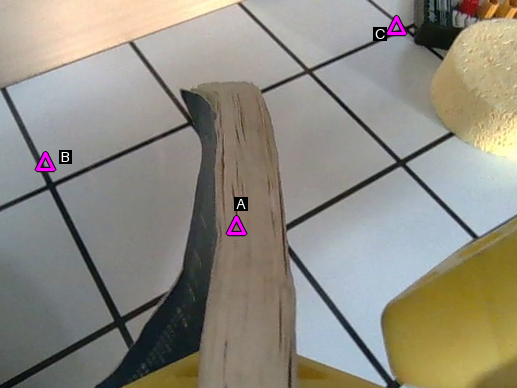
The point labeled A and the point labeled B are 9.4 inches apart.
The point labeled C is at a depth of 14.4 inches.
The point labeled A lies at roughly 2.8 inches from the camera.
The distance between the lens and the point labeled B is 10.5 inches.
